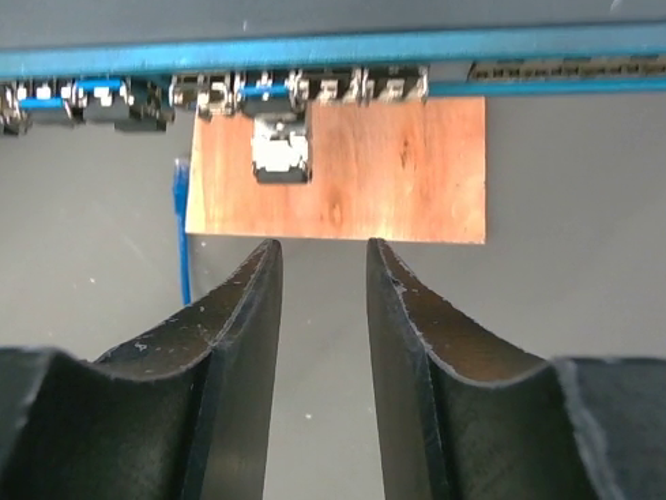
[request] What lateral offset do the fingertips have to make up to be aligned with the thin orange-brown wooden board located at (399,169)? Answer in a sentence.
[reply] The horizontal offset in the image from the tool tip to the thin orange-brown wooden board is 5.0 centimetres right.
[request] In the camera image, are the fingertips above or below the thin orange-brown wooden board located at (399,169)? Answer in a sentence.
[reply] In the camera image, the fingertips are below the thin orange-brown wooden board located at (399,169).
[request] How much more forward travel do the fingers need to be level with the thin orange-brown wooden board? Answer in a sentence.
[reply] In the gripper's forward direction, the gap from the tips to the thin orange-brown wooden board measures 17.9 centimetres.
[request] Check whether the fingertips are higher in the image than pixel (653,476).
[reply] Yes.
